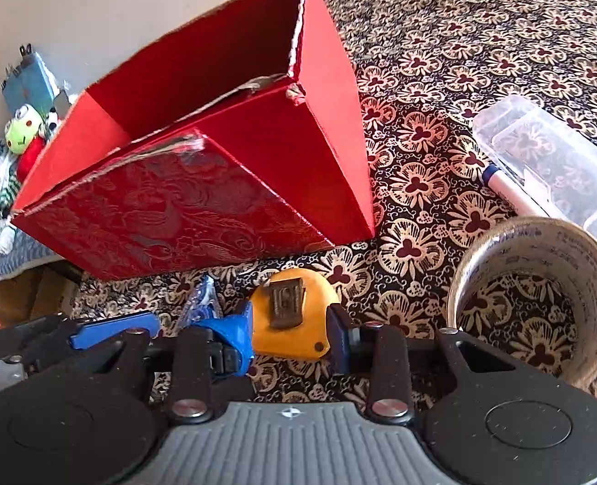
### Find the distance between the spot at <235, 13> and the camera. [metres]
0.242

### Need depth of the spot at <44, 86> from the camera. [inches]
24.5

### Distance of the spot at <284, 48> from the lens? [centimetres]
27.2

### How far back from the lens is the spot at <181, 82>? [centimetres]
30.8

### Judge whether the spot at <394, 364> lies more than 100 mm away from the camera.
Nope.

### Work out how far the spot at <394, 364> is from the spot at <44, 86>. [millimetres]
956

